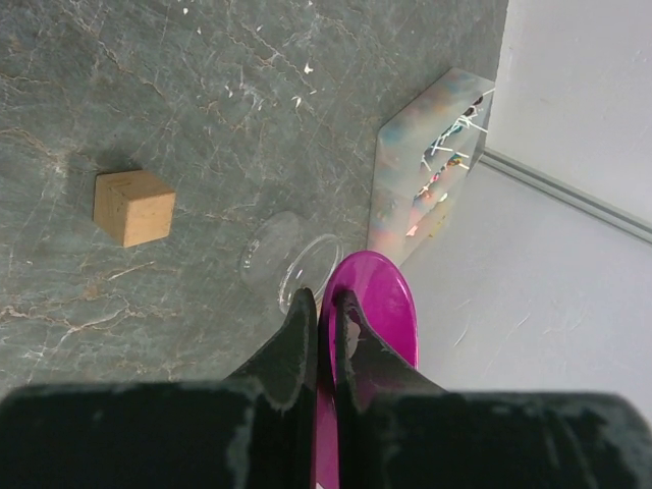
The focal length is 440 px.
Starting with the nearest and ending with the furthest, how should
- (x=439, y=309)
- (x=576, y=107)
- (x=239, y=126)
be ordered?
(x=239, y=126), (x=576, y=107), (x=439, y=309)

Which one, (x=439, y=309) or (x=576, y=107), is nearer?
(x=576, y=107)

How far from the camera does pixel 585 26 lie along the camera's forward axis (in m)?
0.580

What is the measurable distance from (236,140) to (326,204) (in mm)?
175

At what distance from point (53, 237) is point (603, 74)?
712 mm

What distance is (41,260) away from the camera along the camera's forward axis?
0.236 metres

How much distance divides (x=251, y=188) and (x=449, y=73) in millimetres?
330

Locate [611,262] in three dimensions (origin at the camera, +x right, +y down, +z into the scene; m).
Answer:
(0.547, 0.034, 0.827)

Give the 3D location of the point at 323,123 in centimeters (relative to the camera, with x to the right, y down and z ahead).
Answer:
(-0.2, -10.5, 38.5)

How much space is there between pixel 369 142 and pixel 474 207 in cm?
53.5

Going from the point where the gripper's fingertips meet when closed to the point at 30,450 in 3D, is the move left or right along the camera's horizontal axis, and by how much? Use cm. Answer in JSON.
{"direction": "left", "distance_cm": 2.2}

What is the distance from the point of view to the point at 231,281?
15.69 inches

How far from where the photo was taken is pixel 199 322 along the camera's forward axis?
1.279 feet

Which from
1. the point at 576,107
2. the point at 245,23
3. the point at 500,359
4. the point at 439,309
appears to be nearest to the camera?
the point at 245,23

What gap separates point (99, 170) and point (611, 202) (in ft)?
2.987

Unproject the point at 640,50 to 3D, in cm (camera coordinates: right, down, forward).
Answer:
(41.0, -25.3, 56.1)

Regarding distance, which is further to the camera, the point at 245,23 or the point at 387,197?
the point at 387,197

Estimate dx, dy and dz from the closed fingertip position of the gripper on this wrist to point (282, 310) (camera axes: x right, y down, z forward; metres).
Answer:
(-0.051, 0.057, 0.365)

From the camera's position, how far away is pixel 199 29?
0.240 m

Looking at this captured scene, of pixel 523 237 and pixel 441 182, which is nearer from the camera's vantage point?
pixel 441 182

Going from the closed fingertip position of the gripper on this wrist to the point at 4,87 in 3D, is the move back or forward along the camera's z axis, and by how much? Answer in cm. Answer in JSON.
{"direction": "forward", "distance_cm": 3.3}

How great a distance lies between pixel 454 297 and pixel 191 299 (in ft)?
2.081

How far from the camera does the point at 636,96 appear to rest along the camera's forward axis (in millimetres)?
622

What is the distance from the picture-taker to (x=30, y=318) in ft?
0.816

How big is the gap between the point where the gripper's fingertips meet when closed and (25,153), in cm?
15.9

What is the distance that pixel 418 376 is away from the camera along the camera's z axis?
0.255 feet

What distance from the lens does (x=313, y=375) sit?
82 mm
